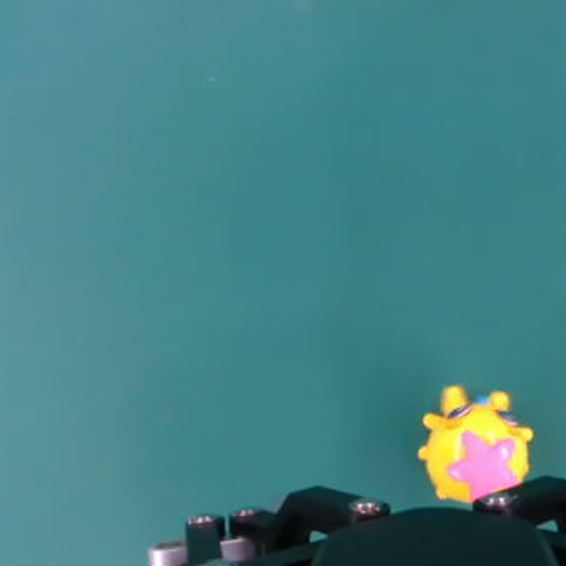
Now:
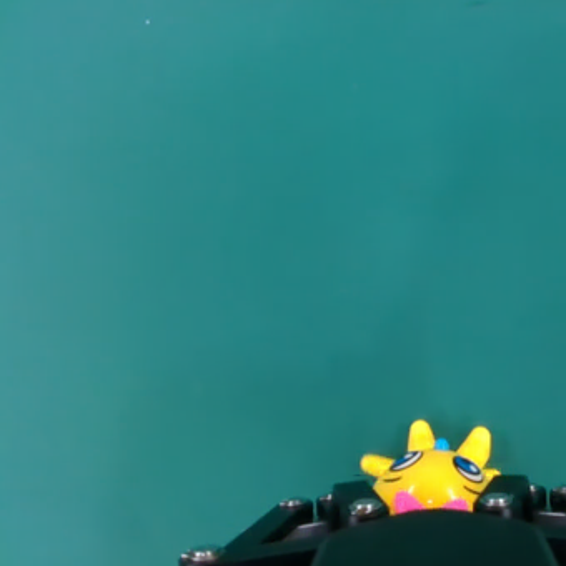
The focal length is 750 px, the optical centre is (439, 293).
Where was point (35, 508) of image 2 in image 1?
[161, 490]
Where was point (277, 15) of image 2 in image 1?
[321, 75]
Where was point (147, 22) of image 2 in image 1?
[213, 86]
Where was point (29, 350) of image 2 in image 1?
[142, 363]
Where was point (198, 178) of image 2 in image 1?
[270, 213]
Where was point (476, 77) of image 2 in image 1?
[487, 116]
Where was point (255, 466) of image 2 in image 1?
[339, 440]
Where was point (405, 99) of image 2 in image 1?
[432, 137]
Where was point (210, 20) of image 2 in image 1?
[266, 82]
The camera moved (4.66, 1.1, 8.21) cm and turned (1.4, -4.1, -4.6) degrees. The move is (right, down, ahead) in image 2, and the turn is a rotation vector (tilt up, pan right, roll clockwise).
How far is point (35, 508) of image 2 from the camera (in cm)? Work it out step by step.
Match in image 1: (161, 490)
Lens distortion: small
Without the rotation = (161, 490) rotated by (-1.4, 4.1, 4.6) degrees = (204, 484)
Parallax in x = 204 - 35 = 169 px
Pixels from centre = 204 - 439 = -235 px
Depth = (focal length × move right - pixels from centre × move ahead) / parallax = (750 × 4.66 - (-235) × 8.21) / 169 = (3495 - (-1929.35)) / 169 = 5424.35 / 169 = 32.1 cm
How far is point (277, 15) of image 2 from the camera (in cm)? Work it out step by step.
Match in image 1: (321, 75)
Lens distortion: small
Without the rotation = (321, 75) rotated by (-1.4, 4.1, 4.6) degrees = (393, 90)
Parallax in x = 393 - 277 = 116 px
Pixels from centre = 393 - 439 = -46 px
Depth = (focal length × move right - pixels from centre × move ahead) / parallax = (750 × 4.66 - (-46) × 8.21) / 116 = (3495 - (-377.66)) / 116 = 3872.66 / 116 = 33.4 cm
